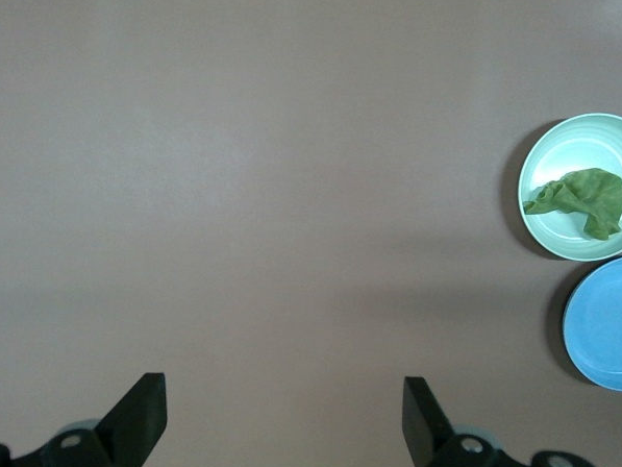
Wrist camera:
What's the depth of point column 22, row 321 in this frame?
About 22.7 inches.
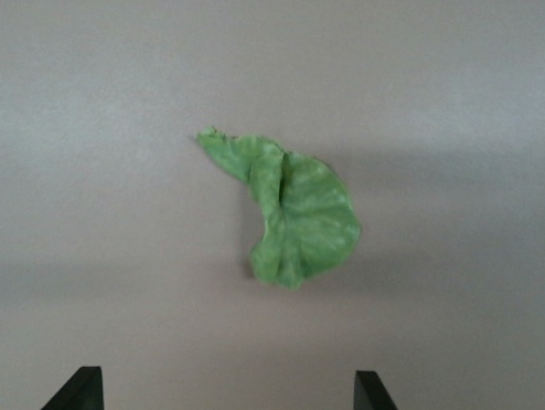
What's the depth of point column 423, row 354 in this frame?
About 14.8 inches.
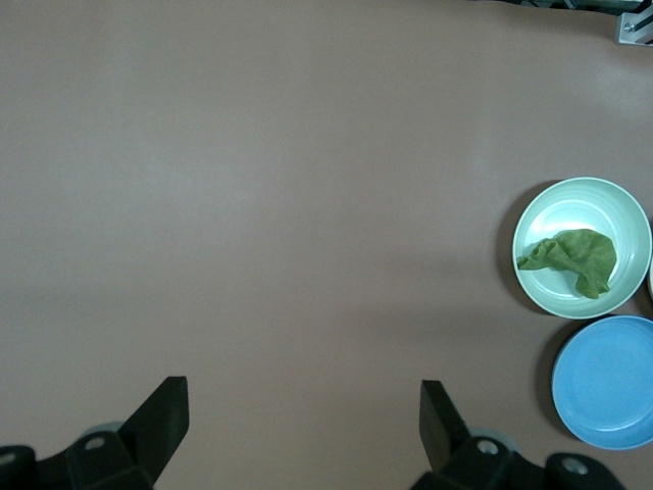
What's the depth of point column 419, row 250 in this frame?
About 22.3 inches.
